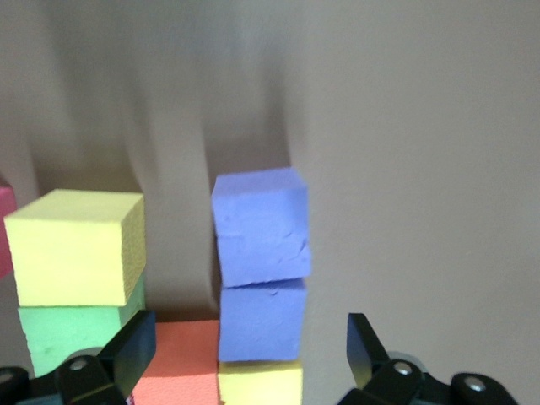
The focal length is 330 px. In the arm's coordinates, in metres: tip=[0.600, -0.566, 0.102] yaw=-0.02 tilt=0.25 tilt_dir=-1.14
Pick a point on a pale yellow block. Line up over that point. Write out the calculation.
Pale yellow block: at (248, 383)
Where the gripper would land: (247, 281)
Error right in the picture ≈ -0.003 m
Error up in the picture ≈ -0.089 m
Picture right, in the arm's axes = (cos(yaw), sin(yaw)) = (cos(-0.02), sin(-0.02)) = (1.000, -0.020)
Picture up, in the arm's axes = (-sin(yaw), cos(yaw)) = (0.020, 1.000)
Move = error right × picture right + error up × picture up = -0.003 × (1.000, -0.020) + (-0.089) × (0.020, 1.000) = (-0.005, -0.089) m
Target = tip + move = (0.600, -0.566) + (-0.005, -0.089) = (0.595, -0.655) m
Length of the move = √((-0.005)² + (-0.089)²) = 0.089 m
Lined up to begin with (within 0.02 m)? 0.089 ≥ 0.02, so no
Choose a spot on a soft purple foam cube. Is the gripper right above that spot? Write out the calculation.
Soft purple foam cube: at (261, 214)
Where the gripper would land: (247, 281)
Error right in the picture ≈ 0.011 m
Error up in the picture ≈ 0.044 m
Picture right, in the arm's axes = (cos(yaw), sin(yaw)) = (cos(-0.02), sin(-0.02)) = (1.000, -0.020)
Picture up, in the arm's axes = (-sin(yaw), cos(yaw)) = (0.020, 1.000)
Move = error right × picture right + error up × picture up = 0.011 × (1.000, -0.020) + 0.044 × (0.020, 1.000) = (0.012, 0.044) m
Target = tip + move = (0.600, -0.566) + (0.012, 0.044) = (0.612, -0.522) m
Length of the move = √(0.012² + 0.044²) = 0.046 m
Lined up (within 0.02 m)? 0.046 ≥ 0.02, so no
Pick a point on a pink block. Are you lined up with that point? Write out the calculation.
Pink block: at (4, 266)
Where the gripper would land: (247, 281)
Error right in the picture ≈ -0.171 m
Error up in the picture ≈ 0.002 m
Picture right, in the arm's axes = (cos(yaw), sin(yaw)) = (cos(-0.02), sin(-0.02)) = (1.000, -0.020)
Picture up, in the arm's axes = (-sin(yaw), cos(yaw)) = (0.020, 1.000)
Move = error right × picture right + error up × picture up = -0.171 × (1.000, -0.020) + 0.002 × (0.020, 1.000) = (-0.171, 0.005) m
Target = tip + move = (0.600, -0.566) + (-0.171, 0.005) = (0.429, -0.561) m
Length of the move = √((-0.171)² + 0.005²) = 0.171 m
Lined up (within 0.02 m)? 0.171 ≥ 0.02, so no
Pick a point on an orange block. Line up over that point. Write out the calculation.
Orange block: at (180, 375)
Where the gripper would land: (247, 281)
Error right in the picture ≈ -0.051 m
Error up in the picture ≈ -0.076 m
Picture right, in the arm's axes = (cos(yaw), sin(yaw)) = (cos(-0.02), sin(-0.02)) = (1.000, -0.020)
Picture up, in the arm's axes = (-sin(yaw), cos(yaw)) = (0.020, 1.000)
Move = error right × picture right + error up × picture up = -0.051 × (1.000, -0.020) + (-0.076) × (0.020, 1.000) = (-0.053, -0.075) m
Target = tip + move = (0.600, -0.566) + (-0.053, -0.075) = (0.547, -0.641) m
Length of the move = √((-0.053)² + (-0.075)²) = 0.092 m
Lined up to begin with (within 0.02 m)? 0.092 ≥ 0.02, so no
